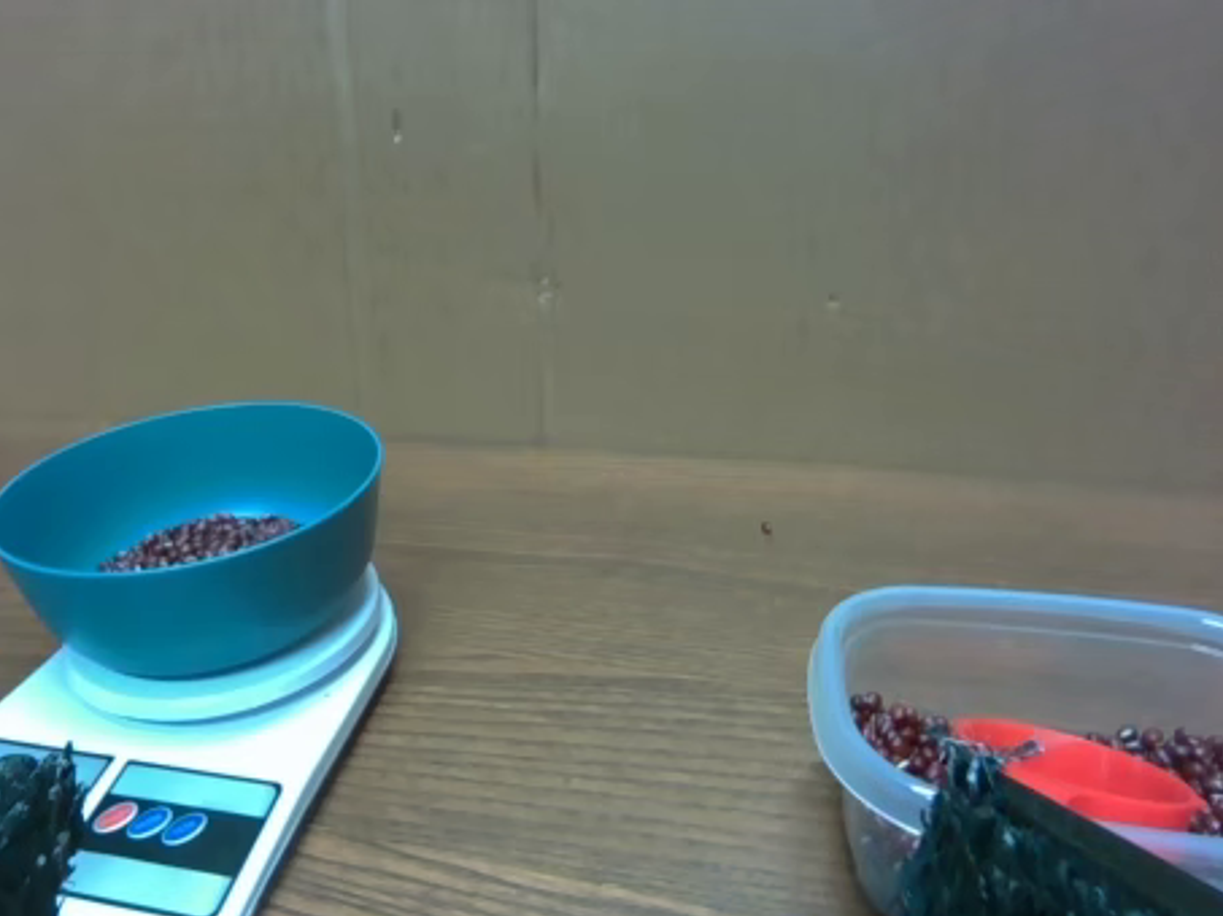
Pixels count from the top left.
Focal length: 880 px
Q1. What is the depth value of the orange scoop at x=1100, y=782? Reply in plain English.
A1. Roughly 25.4 cm.

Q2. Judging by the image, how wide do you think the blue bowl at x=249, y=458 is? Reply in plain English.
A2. About 13.8 cm.

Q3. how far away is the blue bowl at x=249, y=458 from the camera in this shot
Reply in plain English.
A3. It's roughly 45.9 cm from the lens.

